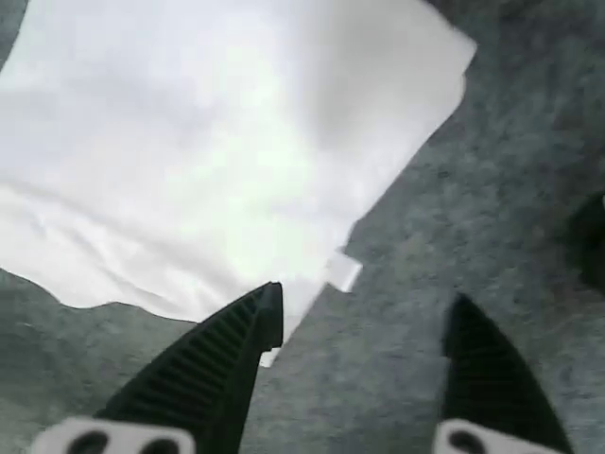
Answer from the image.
The small tag is at a depth of 8 in.
The estimated depth of the white shirt from the camera is 7 in.
